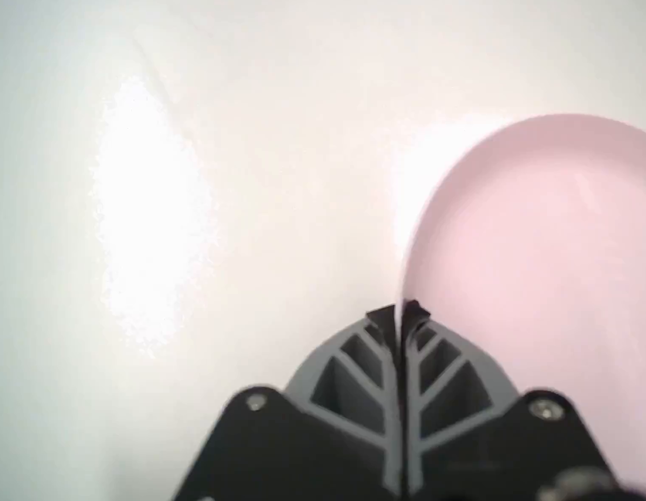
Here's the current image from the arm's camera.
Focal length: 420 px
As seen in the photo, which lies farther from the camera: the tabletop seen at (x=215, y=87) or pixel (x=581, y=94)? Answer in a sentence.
Pixel (x=581, y=94) is the farther one.
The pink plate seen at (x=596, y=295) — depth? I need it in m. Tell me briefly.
Depth: 0.139 m.
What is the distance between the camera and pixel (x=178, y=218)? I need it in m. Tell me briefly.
Estimated at 0.134 m.
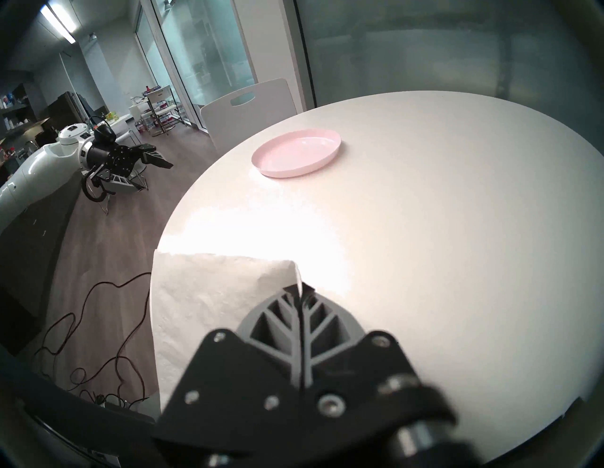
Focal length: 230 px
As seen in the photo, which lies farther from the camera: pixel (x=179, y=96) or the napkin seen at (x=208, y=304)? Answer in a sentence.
Pixel (x=179, y=96) is the farther one.
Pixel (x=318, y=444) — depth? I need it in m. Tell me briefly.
Depth: 0.040 m.
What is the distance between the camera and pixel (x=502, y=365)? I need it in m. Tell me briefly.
Estimated at 0.141 m.
